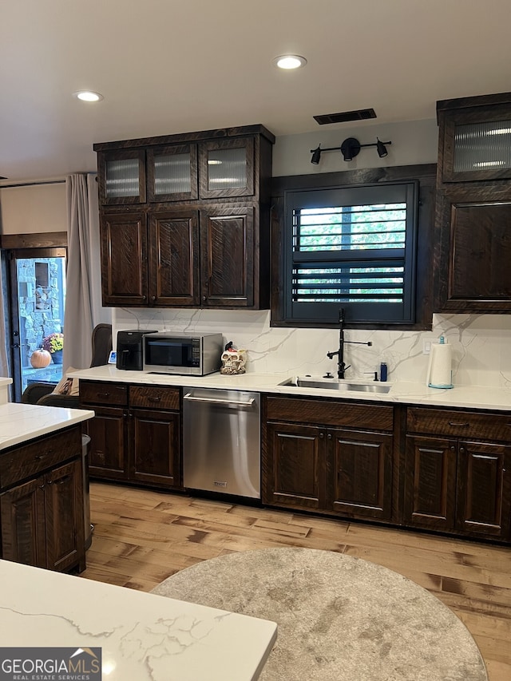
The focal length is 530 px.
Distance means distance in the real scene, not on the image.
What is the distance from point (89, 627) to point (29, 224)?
561cm

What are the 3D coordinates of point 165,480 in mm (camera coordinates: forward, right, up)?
(4023, -688, -1070)

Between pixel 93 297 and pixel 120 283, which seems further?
pixel 93 297

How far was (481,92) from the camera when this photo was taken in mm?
3137

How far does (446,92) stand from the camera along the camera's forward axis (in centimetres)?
314

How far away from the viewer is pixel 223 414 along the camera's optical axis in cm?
379

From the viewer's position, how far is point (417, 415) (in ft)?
10.8

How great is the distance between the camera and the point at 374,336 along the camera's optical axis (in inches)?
154

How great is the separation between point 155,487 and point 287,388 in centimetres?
138

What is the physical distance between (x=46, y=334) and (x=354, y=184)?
3.90m

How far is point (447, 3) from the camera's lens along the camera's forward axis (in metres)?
2.17

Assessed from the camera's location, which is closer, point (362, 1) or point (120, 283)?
point (362, 1)

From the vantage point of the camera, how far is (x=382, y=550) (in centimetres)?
319

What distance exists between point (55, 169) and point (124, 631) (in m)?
5.15

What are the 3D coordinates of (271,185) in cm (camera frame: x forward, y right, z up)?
(411, 13, 121)

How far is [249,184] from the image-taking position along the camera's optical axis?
12.7 feet

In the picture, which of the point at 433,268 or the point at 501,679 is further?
the point at 433,268

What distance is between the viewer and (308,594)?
2062mm

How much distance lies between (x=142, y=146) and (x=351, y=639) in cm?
367

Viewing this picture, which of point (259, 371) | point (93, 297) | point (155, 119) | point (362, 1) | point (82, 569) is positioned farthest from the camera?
point (93, 297)

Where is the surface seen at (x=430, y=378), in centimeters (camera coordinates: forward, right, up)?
(360, 120, -26)

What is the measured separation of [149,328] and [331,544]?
2430 millimetres

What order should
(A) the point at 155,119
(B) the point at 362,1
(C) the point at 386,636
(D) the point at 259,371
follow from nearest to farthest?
(C) the point at 386,636 < (B) the point at 362,1 < (A) the point at 155,119 < (D) the point at 259,371
